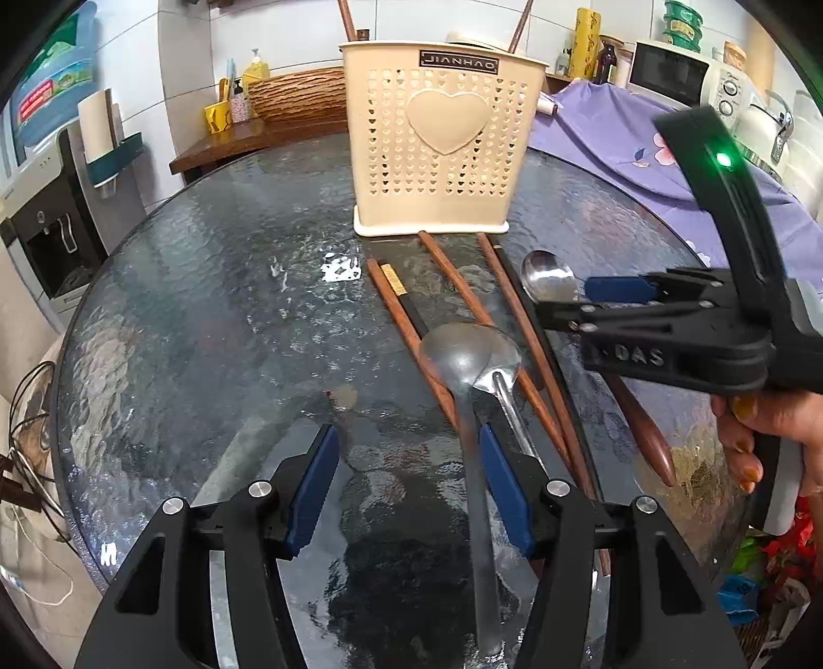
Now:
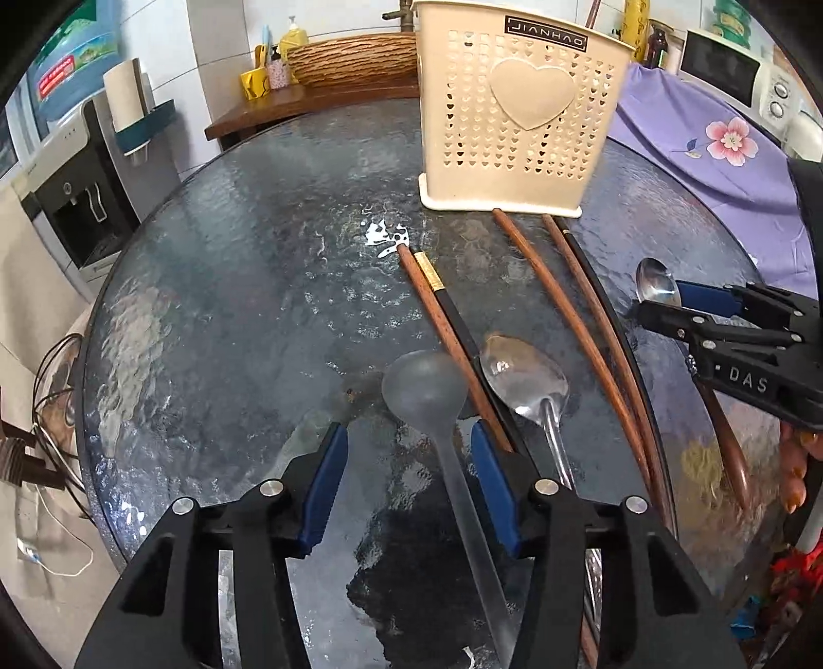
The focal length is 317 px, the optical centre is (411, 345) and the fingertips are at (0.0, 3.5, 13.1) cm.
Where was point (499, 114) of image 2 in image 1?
[418, 143]
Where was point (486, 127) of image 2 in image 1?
[407, 156]
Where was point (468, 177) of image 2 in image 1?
[394, 204]
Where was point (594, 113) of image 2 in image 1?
[510, 131]
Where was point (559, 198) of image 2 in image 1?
[484, 216]
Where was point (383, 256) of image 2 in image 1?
[323, 281]
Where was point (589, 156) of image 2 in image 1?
[509, 172]
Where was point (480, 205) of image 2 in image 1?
[408, 229]
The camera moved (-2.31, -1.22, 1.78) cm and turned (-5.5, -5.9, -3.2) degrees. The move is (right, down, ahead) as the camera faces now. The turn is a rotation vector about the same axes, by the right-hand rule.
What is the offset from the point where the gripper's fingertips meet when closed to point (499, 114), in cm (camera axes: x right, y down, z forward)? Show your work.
Match in image 1: (418, 143)
Lens distortion: too large to triangulate
Depth ~ 15.2 cm
Right of the camera ~ 5.5 cm
Down from the camera ~ -14.4 cm
From the fingertips = (right, down, depth) - fingertips = (5.5, -14.4, 15.2) - (0.0, 3.5, 13.1) = (5.5, -17.9, 2.1) cm
Between the fingers? no
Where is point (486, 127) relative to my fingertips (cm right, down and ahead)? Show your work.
Match in image 1: (407, 156)
Lens distortion: too large to triangulate
Depth ~ 16.2 cm
Right of the camera ~ 4.8 cm
Down from the camera ~ -13.9 cm
From the fingertips = (right, down, depth) - fingertips = (4.8, -13.9, 16.2) - (0.0, 3.5, 13.1) = (4.8, -17.4, 3.1) cm
Between the fingers? no
